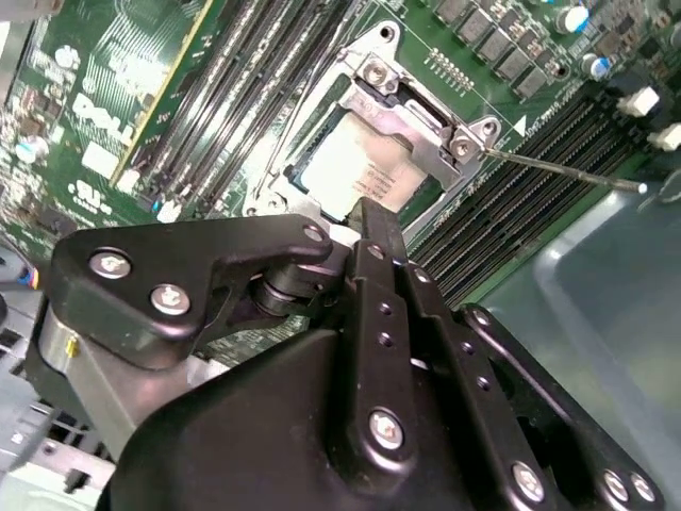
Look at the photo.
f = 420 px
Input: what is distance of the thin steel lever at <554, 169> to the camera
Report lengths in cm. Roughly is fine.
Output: 14
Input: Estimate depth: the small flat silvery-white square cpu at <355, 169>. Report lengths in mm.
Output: 178
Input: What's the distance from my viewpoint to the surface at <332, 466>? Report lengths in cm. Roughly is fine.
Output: 6
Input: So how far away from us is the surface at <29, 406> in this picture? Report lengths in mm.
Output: 226
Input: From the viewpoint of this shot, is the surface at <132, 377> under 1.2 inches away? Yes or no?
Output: No
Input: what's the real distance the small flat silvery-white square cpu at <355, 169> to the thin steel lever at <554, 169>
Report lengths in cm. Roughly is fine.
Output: 8
